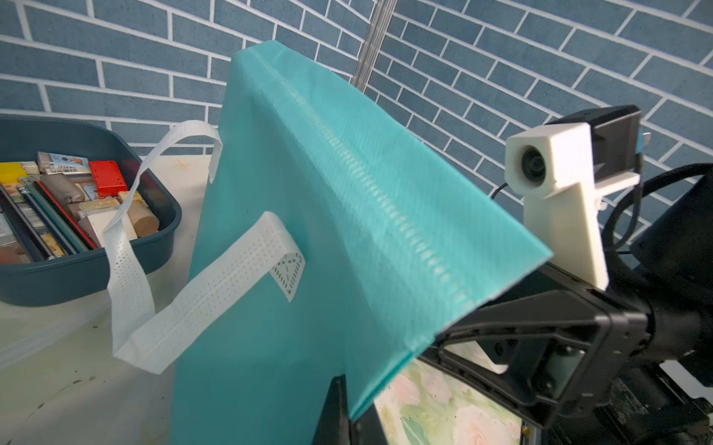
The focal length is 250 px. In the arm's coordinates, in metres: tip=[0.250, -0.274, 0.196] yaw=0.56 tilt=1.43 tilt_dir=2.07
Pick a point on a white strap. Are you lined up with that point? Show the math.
White strap: at (201, 305)
Spot straight below the gripper: (348, 379)
Error right in the image ~ -0.067 m
Error up in the image ~ 0.036 m
Image right, in the arm's axes = (cos(yaw), sin(yaw)) = (cos(0.56), sin(0.56)) = (0.847, 0.531)
Image up, in the arm's axes = (-sin(yaw), cos(yaw)) = (-0.531, 0.847)
Move = error right * image right + error up * image up = -0.067 * (0.847, 0.531) + 0.036 * (-0.531, 0.847) = (-0.076, -0.005) m
New position = tip + move = (0.250, -0.274) + (-0.076, -0.005) = (0.174, -0.279) m
Length of the move = sqrt((-0.076)**2 + (-0.005)**2) = 0.076 m
Lined up (within 0.02 m)? 0.076 >= 0.02, so no
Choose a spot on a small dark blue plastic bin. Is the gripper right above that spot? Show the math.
Small dark blue plastic bin: at (55, 277)
Spot straight below the gripper: (348, 379)
Error right in the image ~ -0.214 m
Error up in the image ~ 0.111 m
Image right, in the arm's axes = (cos(yaw), sin(yaw)) = (cos(0.56), sin(0.56)) = (0.847, 0.531)
Image up, in the arm's axes = (-sin(yaw), cos(yaw)) = (-0.531, 0.847)
Move = error right * image right + error up * image up = -0.214 * (0.847, 0.531) + 0.111 * (-0.531, 0.847) = (-0.240, -0.020) m
New position = tip + move = (0.250, -0.274) + (-0.240, -0.020) = (0.010, -0.294) m
Length of the move = sqrt((-0.240)**2 + (-0.020)**2) = 0.241 m
Lined up (within 0.02 m)? 0.241 >= 0.02, so no
